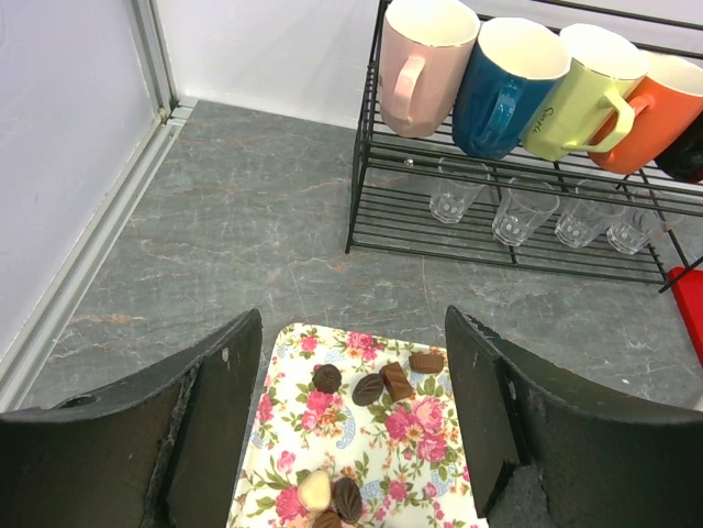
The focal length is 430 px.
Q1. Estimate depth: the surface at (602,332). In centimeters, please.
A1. 51.5 centimeters.

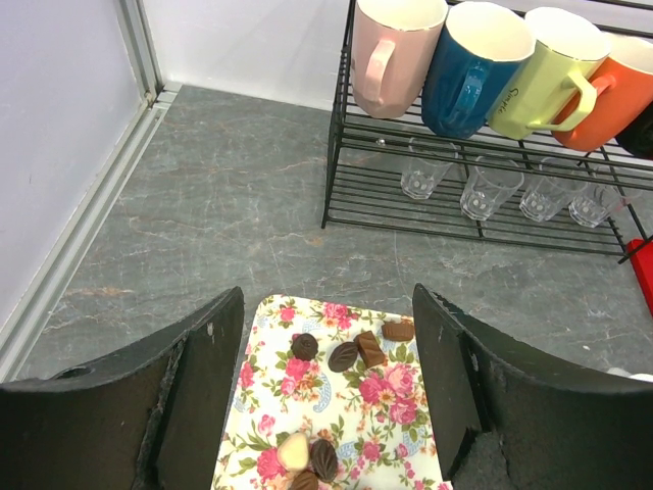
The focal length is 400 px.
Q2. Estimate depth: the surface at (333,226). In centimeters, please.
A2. 52.6 centimeters.

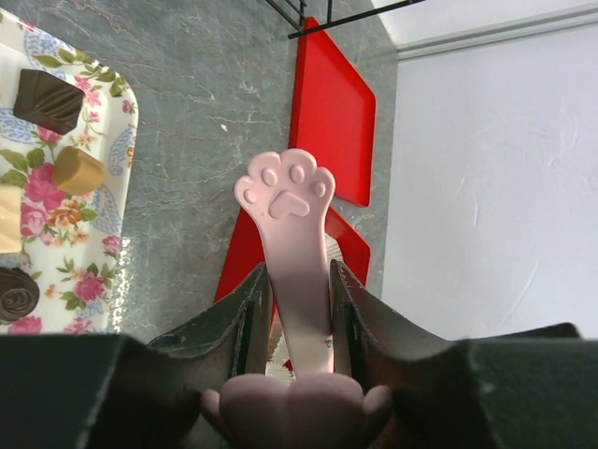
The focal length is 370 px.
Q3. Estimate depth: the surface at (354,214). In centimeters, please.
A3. 60.3 centimeters.

